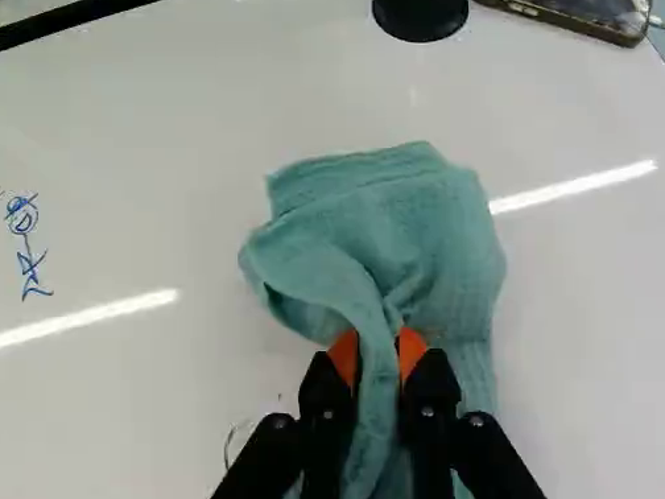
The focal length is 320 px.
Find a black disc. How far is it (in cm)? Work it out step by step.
Pixel: (420, 7)
Edge pixels: (372, 7), (467, 7)
Apparent span = 467 - 372 = 95 px
Real span ~ 8.9 cm
Depth = focal length * real span / apparent span = 320 * 8.9 / 95 = 30.0 cm
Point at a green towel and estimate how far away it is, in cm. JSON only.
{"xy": [379, 242], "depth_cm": 16.2}
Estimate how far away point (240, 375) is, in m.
0.209
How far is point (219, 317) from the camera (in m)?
0.220
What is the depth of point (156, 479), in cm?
19.3
